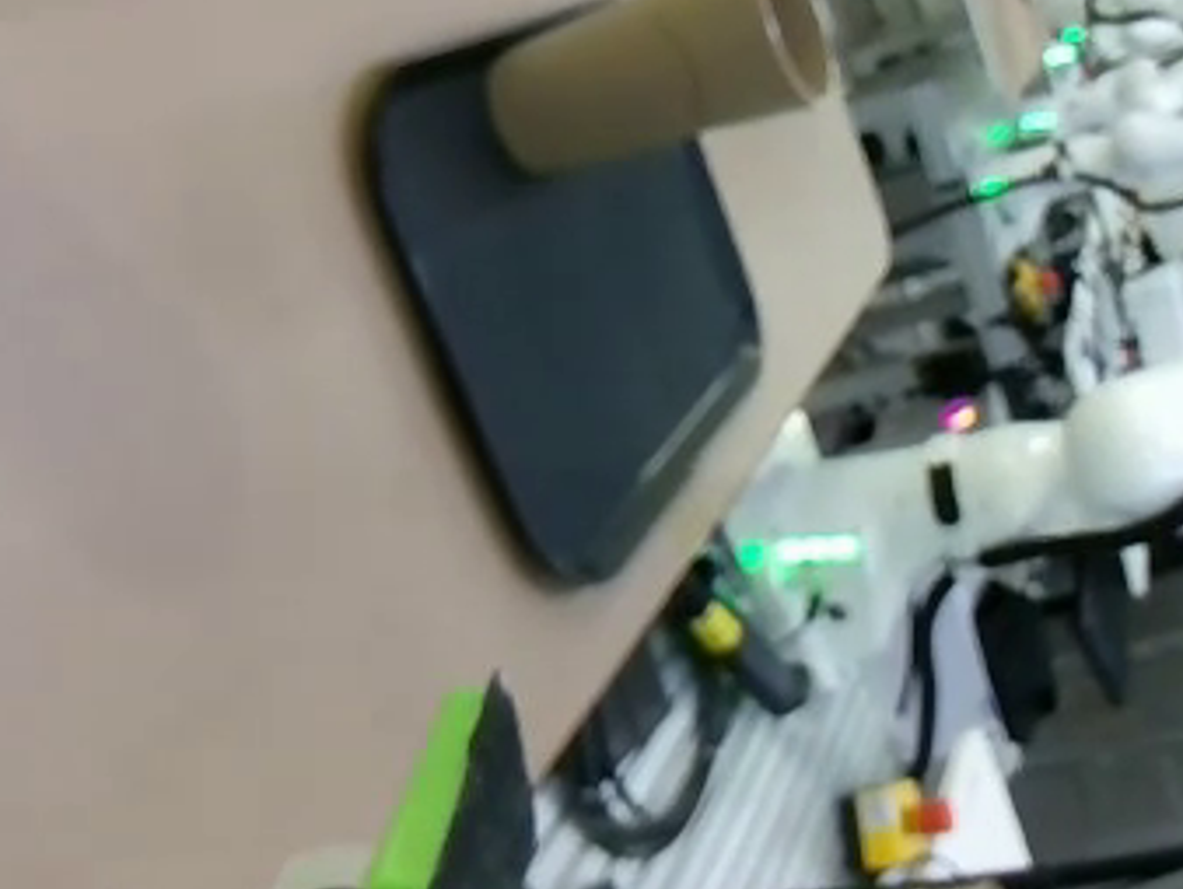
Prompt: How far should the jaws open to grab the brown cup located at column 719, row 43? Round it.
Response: 7 centimeters

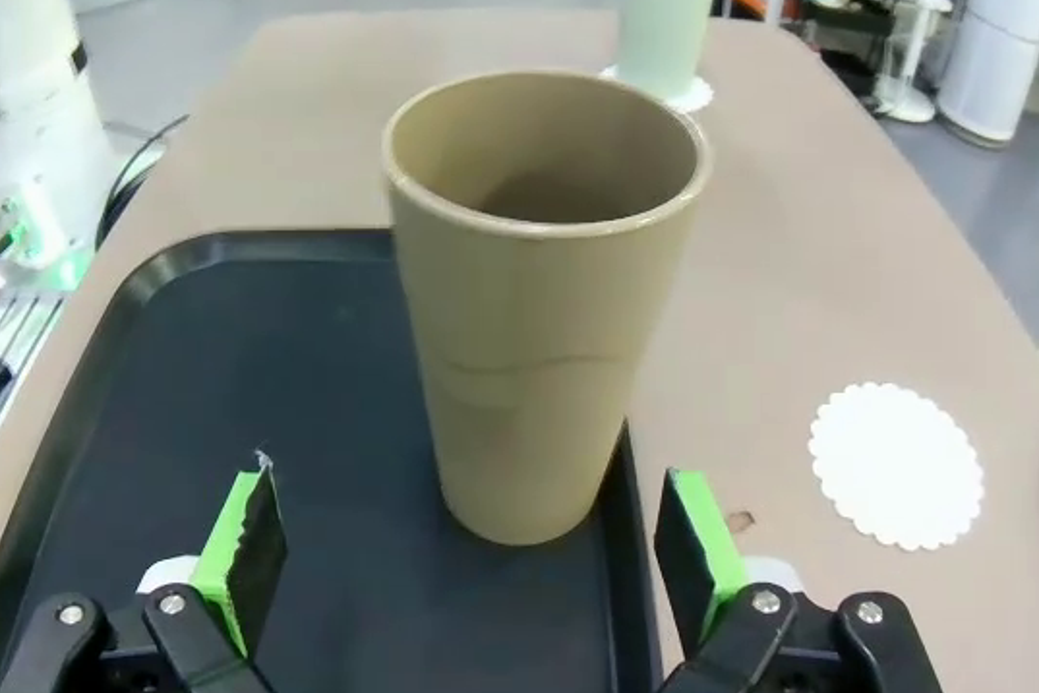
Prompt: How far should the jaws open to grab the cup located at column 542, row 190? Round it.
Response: 7 centimeters

